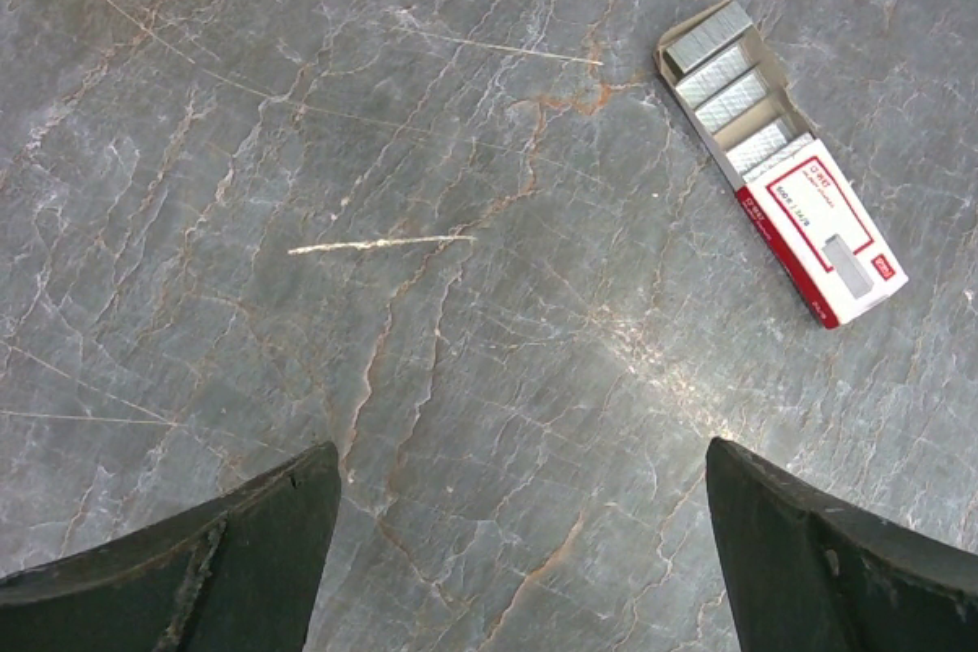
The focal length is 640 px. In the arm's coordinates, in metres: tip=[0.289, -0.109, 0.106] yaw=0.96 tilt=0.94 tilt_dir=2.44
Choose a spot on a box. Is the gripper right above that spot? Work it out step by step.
Box: pixel (717, 65)
Spot straight below the gripper: (493, 443)
Error right in the picture ≈ 0.092 m
Error up in the picture ≈ 0.153 m
Picture right, in the arm's axes = (cos(yaw), sin(yaw)) = (cos(0.96), sin(0.96)) = (0.574, 0.819)
Picture up, in the arm's axes = (-sin(yaw), cos(yaw)) = (-0.819, 0.574)
Move = error right · picture right + error up · picture up = 0.092 · (0.574, 0.819) + 0.153 · (-0.819, 0.574) = (-0.072, 0.163) m
Goal = tip + move = (0.289, -0.109) + (-0.072, 0.163) = (0.217, 0.054) m
Distance to move = √((-0.072)² + 0.163²) = 0.178 m
Lined up (within 0.02 m)? 0.178 ≥ 0.02, so no
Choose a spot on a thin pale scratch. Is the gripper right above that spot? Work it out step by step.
Thin pale scratch: pixel (434, 238)
Spot straight below the gripper: (493, 443)
Error right in the picture ≈ -0.023 m
Error up in the picture ≈ 0.079 m
Picture right, in the arm's axes = (cos(yaw), sin(yaw)) = (cos(0.96), sin(0.96)) = (0.574, 0.819)
Picture up, in the arm's axes = (-sin(yaw), cos(yaw)) = (-0.819, 0.574)
Move = error right · picture right + error up · picture up = -0.023 · (0.574, 0.819) + 0.079 · (-0.819, 0.574) = (-0.078, 0.027) m
Goal = tip + move = (0.289, -0.109) + (-0.078, 0.027) = (0.211, -0.082) m
Distance to move = √((-0.078)² + 0.027²) = 0.083 m
Lined up (within 0.02 m)? 0.083 ≥ 0.02, so no
